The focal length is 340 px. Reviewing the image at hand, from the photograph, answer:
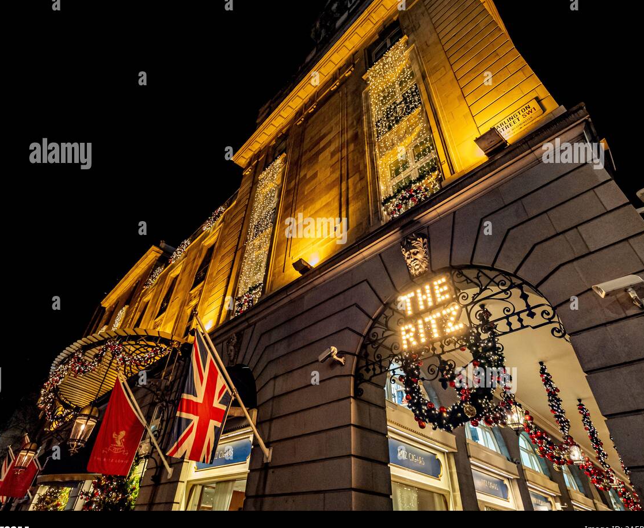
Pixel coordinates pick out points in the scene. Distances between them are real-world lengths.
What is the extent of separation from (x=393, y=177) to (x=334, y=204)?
7.37ft

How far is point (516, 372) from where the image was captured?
1396 cm

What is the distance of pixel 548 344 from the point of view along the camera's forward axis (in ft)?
38.9

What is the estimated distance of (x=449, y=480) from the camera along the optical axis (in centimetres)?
1037

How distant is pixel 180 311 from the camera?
18847 millimetres

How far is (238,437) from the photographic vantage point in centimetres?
1001

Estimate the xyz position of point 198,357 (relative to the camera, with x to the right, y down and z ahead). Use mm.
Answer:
(-2930, 2192, 8057)

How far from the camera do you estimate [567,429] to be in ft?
29.0

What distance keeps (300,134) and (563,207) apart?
1357 cm

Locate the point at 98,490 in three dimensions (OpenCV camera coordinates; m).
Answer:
(-8.70, 8.78, 13.32)

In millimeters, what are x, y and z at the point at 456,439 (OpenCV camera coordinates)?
(4175, 5448, 10835)

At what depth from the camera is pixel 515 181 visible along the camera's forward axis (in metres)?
6.88

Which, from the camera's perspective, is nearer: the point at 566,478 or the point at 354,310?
the point at 354,310

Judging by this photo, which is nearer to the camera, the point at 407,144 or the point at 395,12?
the point at 407,144

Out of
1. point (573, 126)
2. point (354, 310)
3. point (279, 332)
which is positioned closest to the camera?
point (573, 126)

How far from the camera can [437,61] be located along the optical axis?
11054 mm

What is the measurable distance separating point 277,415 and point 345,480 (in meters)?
2.57

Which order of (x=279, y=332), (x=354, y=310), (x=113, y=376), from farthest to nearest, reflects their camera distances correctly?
1. (x=113, y=376)
2. (x=279, y=332)
3. (x=354, y=310)

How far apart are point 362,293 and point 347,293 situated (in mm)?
487

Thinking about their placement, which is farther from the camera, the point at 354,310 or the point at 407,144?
the point at 407,144

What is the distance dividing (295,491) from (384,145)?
10.1m

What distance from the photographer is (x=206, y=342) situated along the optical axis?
8614 mm

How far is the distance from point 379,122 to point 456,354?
9.10 metres
